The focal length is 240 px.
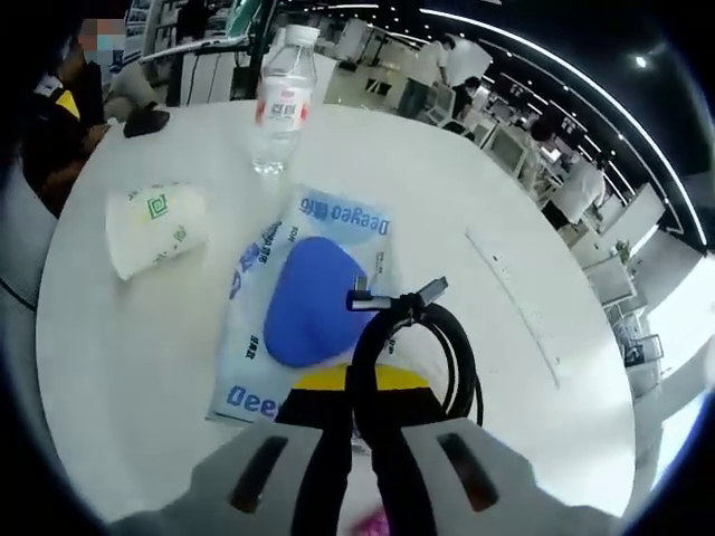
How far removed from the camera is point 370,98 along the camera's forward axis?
11.490 ft

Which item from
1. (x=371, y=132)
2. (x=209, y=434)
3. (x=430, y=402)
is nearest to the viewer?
(x=430, y=402)

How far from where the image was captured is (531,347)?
23.9 centimetres

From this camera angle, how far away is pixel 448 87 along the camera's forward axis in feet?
7.391

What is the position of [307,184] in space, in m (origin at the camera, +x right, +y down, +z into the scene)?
(-0.063, -0.093, 0.264)

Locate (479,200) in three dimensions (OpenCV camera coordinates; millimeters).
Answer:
(245, -130, 432)

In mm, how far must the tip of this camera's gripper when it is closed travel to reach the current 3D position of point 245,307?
96

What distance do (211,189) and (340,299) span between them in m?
0.185

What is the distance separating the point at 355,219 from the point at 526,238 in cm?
42.9

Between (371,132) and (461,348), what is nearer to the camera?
(461,348)

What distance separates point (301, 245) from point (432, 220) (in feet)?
0.648

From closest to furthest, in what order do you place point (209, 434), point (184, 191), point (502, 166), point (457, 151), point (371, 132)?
point (209, 434)
point (184, 191)
point (371, 132)
point (457, 151)
point (502, 166)

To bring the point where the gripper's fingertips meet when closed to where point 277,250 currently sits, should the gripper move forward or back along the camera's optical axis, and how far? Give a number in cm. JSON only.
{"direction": "forward", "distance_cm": 5.7}

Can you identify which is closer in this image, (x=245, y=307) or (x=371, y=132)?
(x=245, y=307)

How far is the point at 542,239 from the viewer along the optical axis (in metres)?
0.485

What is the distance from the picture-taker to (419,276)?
0.787 feet

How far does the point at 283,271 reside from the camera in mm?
173

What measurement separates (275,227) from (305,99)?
0.134 metres

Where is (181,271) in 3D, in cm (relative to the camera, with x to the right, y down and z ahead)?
(-14.5, 0.7, 15.1)

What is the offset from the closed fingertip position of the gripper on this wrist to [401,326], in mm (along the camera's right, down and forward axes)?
(10, -22, -6)

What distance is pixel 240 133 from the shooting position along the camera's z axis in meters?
0.291

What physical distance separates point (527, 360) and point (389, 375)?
248 mm

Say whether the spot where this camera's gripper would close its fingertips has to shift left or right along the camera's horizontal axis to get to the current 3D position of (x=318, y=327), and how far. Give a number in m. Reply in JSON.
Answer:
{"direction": "left", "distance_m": 0.040}

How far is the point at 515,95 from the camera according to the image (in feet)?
6.689

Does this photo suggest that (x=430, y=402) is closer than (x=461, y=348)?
Yes

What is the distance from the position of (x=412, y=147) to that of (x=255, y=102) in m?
0.363

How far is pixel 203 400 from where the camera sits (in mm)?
108
